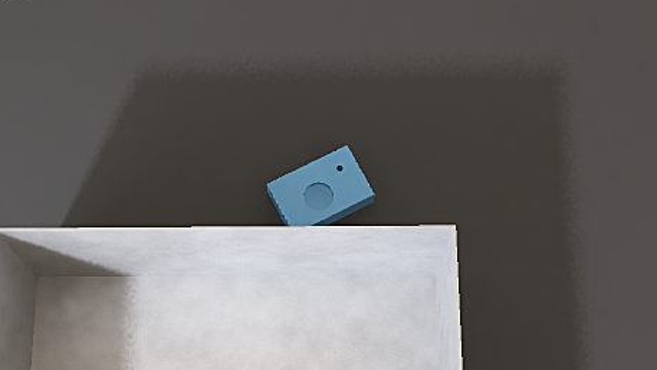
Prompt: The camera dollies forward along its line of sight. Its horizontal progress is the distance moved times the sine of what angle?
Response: 19°

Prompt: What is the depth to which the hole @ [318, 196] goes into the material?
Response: 0.004 meters

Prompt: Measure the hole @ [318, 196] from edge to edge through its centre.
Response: 0.021 meters

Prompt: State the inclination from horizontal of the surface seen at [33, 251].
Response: 90°

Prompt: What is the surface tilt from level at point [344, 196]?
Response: 0°

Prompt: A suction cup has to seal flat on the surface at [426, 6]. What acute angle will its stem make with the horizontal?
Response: 90°

